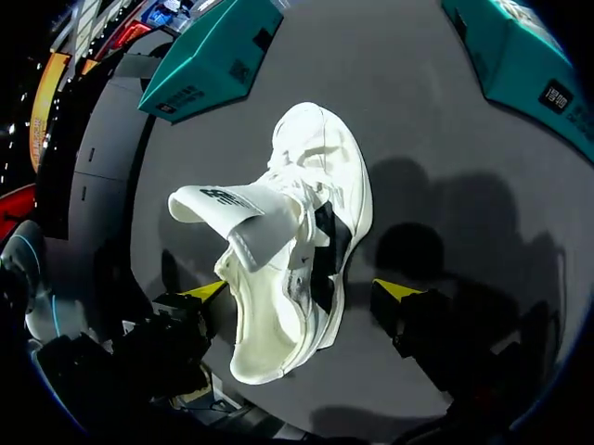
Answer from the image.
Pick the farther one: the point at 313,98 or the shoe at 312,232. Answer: the point at 313,98
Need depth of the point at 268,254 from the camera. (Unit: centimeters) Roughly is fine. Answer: 9 centimeters
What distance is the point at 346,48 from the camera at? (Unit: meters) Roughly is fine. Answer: 0.23 meters
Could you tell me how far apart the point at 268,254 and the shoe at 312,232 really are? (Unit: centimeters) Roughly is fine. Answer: 5 centimeters
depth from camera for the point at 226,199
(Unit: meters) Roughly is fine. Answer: 0.09 meters
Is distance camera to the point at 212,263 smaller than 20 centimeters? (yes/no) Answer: no
